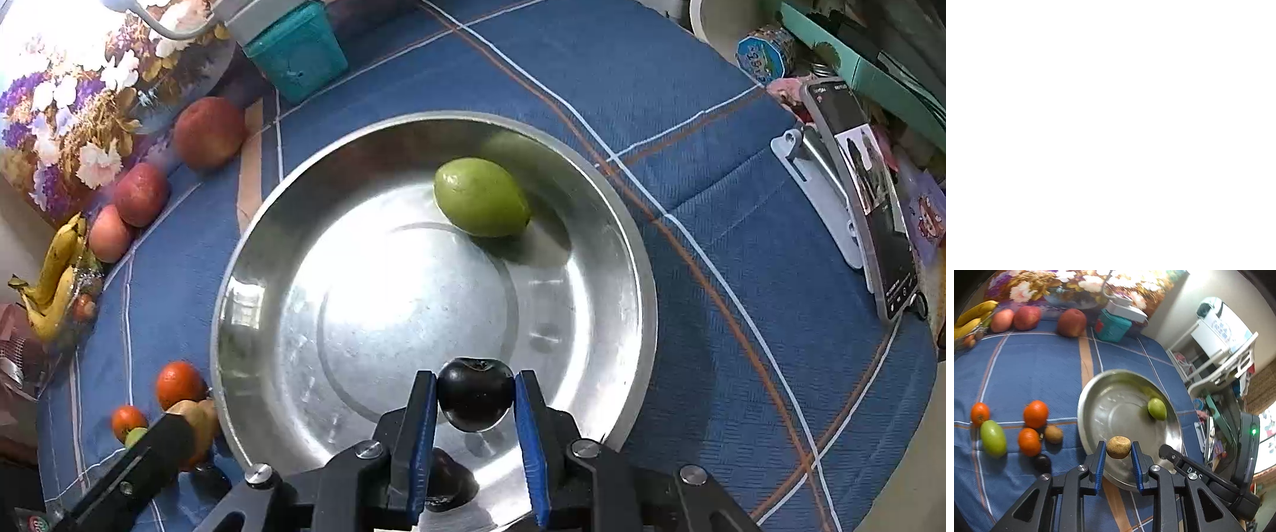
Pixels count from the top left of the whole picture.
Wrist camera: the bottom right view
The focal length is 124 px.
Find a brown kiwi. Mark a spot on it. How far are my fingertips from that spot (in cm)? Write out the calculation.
Where the fingertips would meet: at (1116, 443), depth ≈ 13.1 cm
Brown kiwi: at (1118, 446), depth ≈ 11.3 cm
Ahead = object depth - fingertip depth = 11.3 - 13.1 = -1.8 cm
Right of the fingertips ≈ 0.2 cm
Down from the fingertips ≈ -0.1 cm
Distance = √(ahead² + right² + down²) = √((-1.8)² + 0.2² + (-0.1)²) = 1.8 cm
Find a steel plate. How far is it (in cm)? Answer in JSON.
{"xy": [1093, 399], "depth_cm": 20.3}
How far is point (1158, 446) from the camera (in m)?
0.248
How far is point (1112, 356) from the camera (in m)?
0.291
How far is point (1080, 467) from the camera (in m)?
0.076
